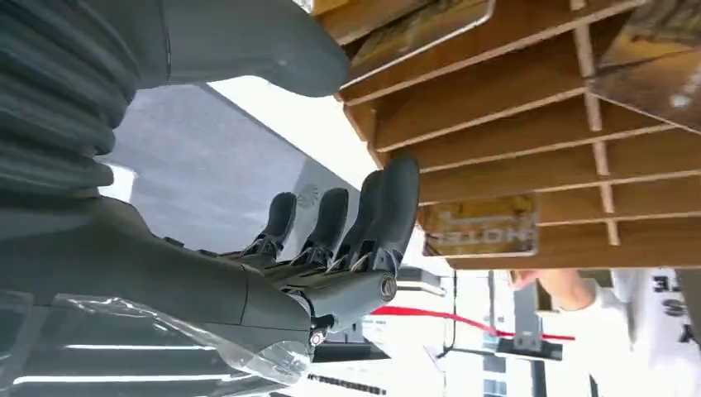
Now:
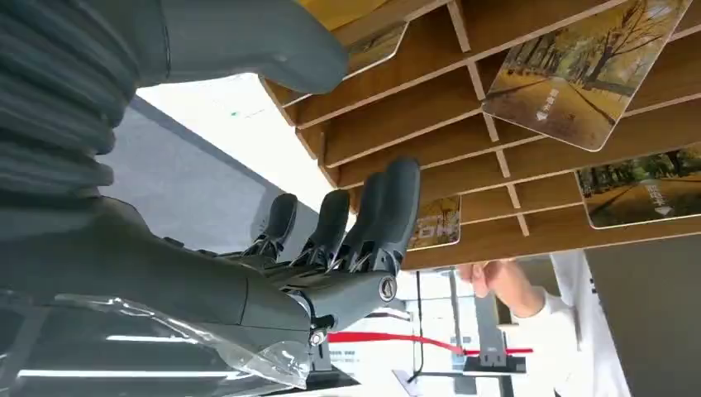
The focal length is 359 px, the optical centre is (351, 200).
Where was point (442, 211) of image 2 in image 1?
[514, 211]
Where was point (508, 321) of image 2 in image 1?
[548, 307]
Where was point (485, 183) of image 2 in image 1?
[573, 180]
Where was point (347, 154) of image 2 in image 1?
[402, 137]
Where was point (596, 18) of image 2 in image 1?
out of view
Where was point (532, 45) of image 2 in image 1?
[673, 2]
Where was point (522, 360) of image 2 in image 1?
[559, 347]
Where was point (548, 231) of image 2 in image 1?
[646, 242]
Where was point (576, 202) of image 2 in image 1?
[692, 211]
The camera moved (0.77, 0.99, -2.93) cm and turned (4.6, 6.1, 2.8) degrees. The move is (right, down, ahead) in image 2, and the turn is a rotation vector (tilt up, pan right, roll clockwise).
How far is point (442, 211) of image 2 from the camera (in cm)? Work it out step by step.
Match in image 1: (514, 211)
Lens distortion: small
With the camera's turn undone = (514, 211) rotated by (-4.6, -6.1, -2.8) degrees = (472, 232)
Parallax in x = 472 − 442 = 30 px
Pixels from centre = 472 − 351 = 121 px
Depth = (focal length × move right − pixels from centre × move ahead) ÷ parallax = (359 × 0.77 − 121 × (-2.93)) ÷ 30 = (276.43 − (-354.53)) ÷ 30 = 630.96 ÷ 30 = 21.0 cm
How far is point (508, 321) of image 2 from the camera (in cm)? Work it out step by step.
Match in image 1: (548, 307)
Lens distortion: small
With the camera's turn undone = (548, 307) rotated by (-4.6, -6.1, -2.8) degrees = (511, 324)
Parallax in x = 511 − 508 = 3 px, too small to triangulate
Estimated depth ≈ 224.1 cm
